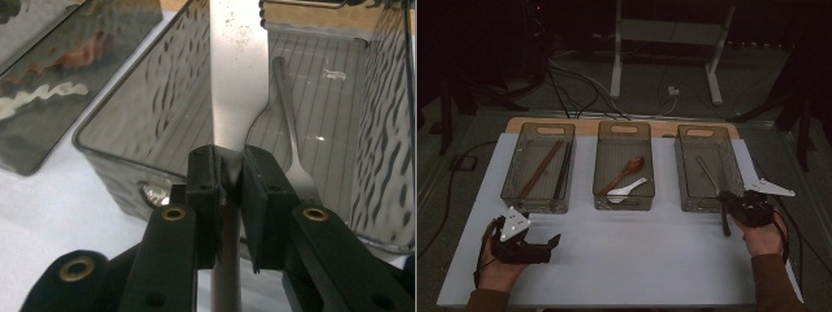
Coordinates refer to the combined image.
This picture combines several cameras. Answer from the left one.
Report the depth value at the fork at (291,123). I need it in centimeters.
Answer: 23.3 cm
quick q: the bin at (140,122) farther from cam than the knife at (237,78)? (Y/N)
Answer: Y
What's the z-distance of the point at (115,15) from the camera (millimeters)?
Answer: 266 mm
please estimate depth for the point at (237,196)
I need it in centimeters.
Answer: 9.5 cm
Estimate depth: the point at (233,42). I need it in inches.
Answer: 4.4 in
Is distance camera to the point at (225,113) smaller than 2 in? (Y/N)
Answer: N
